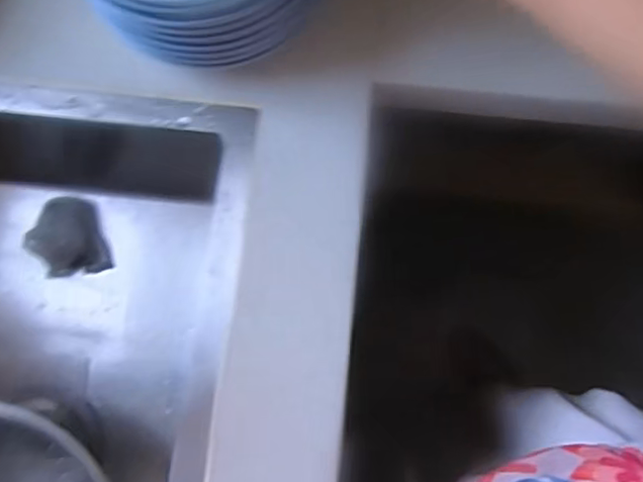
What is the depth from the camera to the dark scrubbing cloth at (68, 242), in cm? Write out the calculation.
Opposite edges: (22, 245), (109, 245)
True span across the line of sight ≈ 8.8 cm
Span in pixels = 109 − 22 = 87 px
Focal length ≈ 590 px
Distance from the camera = focal length × true span / span in pixels = 590 × 8.8 / 87 = 59.7 cm
